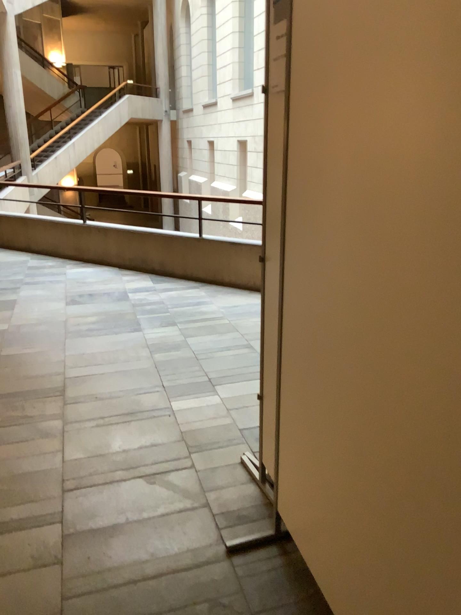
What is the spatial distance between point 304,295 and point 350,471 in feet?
1.66

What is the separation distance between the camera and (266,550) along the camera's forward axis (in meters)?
1.93

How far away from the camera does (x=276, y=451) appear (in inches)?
75.5

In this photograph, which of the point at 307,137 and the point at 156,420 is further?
the point at 156,420

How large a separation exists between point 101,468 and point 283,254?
1.42 metres

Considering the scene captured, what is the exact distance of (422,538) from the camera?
3.41 feet

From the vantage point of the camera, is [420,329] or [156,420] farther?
[156,420]

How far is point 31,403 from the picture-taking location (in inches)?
119

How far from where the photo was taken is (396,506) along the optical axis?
3.70 feet

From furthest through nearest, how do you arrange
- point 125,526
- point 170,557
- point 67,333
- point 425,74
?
point 67,333
point 125,526
point 170,557
point 425,74

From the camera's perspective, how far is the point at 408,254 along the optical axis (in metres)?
1.00

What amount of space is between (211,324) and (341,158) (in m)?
3.16

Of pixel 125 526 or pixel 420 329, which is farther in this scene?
pixel 125 526

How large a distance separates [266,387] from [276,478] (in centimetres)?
35

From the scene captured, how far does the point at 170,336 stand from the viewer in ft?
13.3

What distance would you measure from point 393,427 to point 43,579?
1.44 m

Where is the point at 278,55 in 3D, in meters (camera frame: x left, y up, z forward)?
(-0.15, 0.80, 1.63)

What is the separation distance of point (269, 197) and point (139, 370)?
78.4 inches

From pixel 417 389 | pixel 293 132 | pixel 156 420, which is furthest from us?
pixel 156 420

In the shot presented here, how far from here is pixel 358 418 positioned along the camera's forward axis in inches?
50.0

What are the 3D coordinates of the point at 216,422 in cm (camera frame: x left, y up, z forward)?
(8, -65, 281)

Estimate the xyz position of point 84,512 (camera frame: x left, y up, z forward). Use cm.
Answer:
(62, -87, 214)

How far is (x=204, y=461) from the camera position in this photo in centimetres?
247
